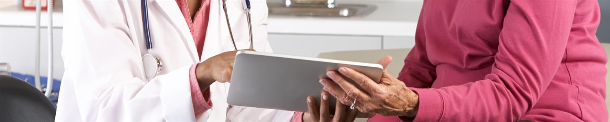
In the real world, the longest dimension of the tablet computer located at x=285, y=80 is about 24 cm.
